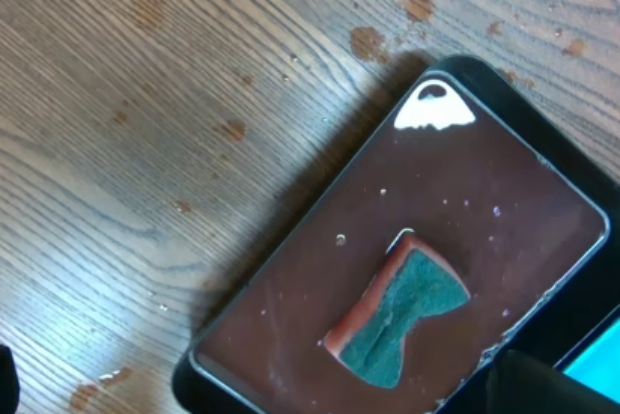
Question: If the sponge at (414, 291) were pushed directly away from the centre of the photo, which way would it move in the image, right or left?
Answer: Right

Question: Where would you grab the sponge, its right or left side, to pull it in toward the middle of the image?
Answer: Left

